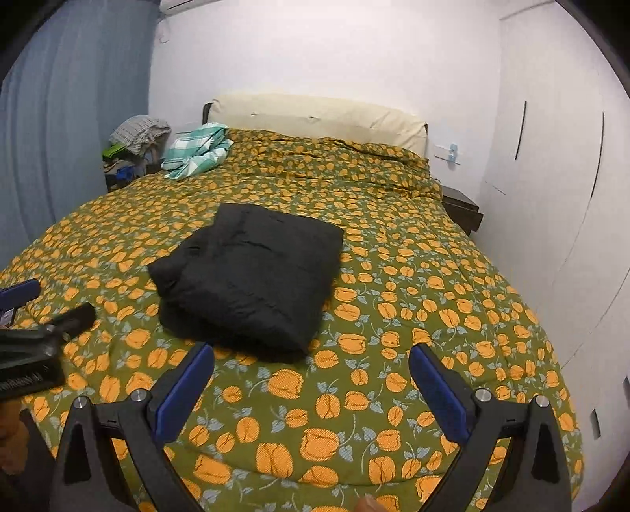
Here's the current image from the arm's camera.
Q: Out of the spot at (x=372, y=72) and the spot at (x=116, y=323), which one is the farther away?
A: Of the two, the spot at (x=372, y=72) and the spot at (x=116, y=323), the farther is the spot at (x=372, y=72).
Q: In this picture, how far from the camera is the spot at (x=394, y=226)? Give it in millimetres.
A: The distance between the lens and the spot at (x=394, y=226) is 875 mm.
Q: how far apart the spot at (x=435, y=329) and the spot at (x=339, y=105)
Give it in millimetres.
A: As the crow flies, the spot at (x=435, y=329) to the spot at (x=339, y=105) is 1616 mm.
Q: Say which is nearer to the lens: the spot at (x=339, y=105) or the spot at (x=435, y=329).
A: Of the spot at (x=339, y=105) and the spot at (x=435, y=329), the one in front from the camera's view is the spot at (x=435, y=329).
Q: Along the viewing direction, how far away is the spot at (x=162, y=267)? Give it in millimetres.
A: From where the picture was taken, the spot at (x=162, y=267) is about 320 mm away.
Q: For this image, determine the depth of the spot at (x=129, y=188). Give it in millimetres.
A: The picture puts the spot at (x=129, y=188) at a depth of 1020 mm.
